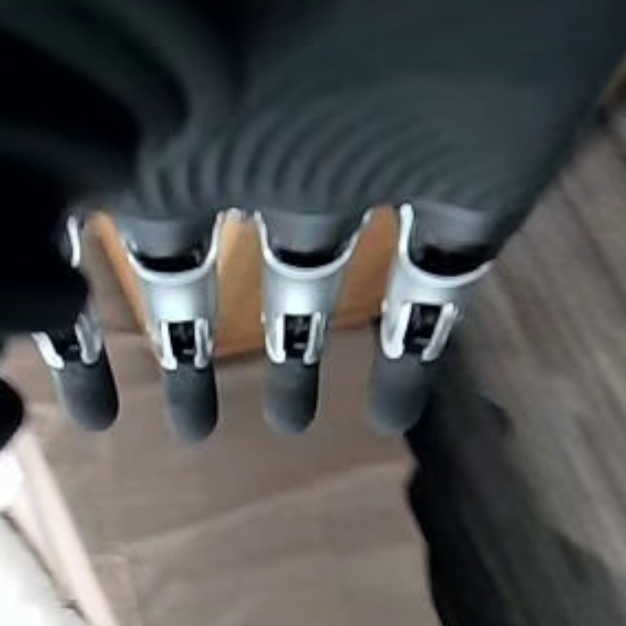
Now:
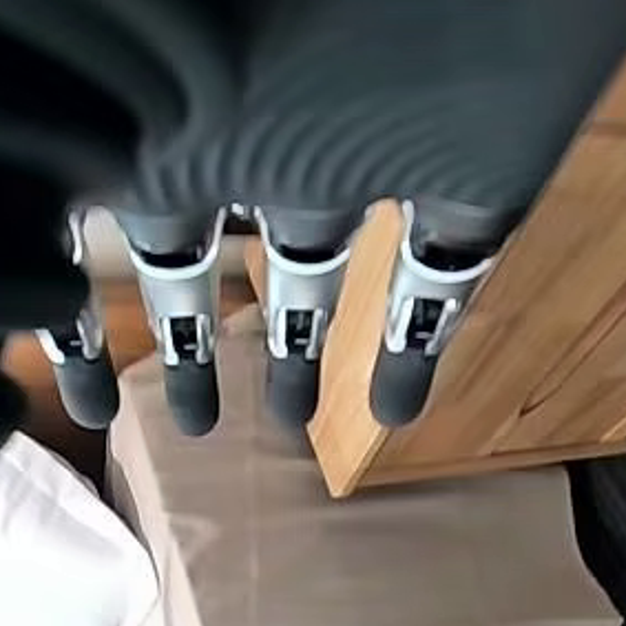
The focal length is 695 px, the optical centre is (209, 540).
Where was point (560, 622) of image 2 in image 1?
[365, 470]
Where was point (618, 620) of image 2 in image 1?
[415, 461]
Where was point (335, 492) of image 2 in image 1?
hidden
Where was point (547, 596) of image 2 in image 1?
[357, 447]
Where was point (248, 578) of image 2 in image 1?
[103, 460]
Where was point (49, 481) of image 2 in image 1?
out of view
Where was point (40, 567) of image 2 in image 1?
out of view
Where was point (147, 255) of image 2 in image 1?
on the gripper
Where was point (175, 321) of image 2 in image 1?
on the gripper
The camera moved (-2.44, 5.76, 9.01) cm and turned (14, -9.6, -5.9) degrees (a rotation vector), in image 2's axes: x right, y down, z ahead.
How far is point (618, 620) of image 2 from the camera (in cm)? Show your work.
In image 1: (415, 461)
Lens distortion: small
Corrected for the turn = (415, 461) rotated by (-14, 9.6, 5.9) degrees = (550, 662)
Parallax in x = 550 - 618 = -68 px
Pixels from centre = 550 - 209 = 341 px
Depth = (focal length * move right - pixels from centre * move ahead) / parallax = (695 * (-2.44) - 341 * 9.01) / (-68) = (-1695.8 - 3072.41) / (-68) = -4768.21 / (-68) = 70.1 cm
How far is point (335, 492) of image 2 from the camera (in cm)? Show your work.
In image 1: hidden, so can't triangulate
Depth by eye ≈ 67.7 cm
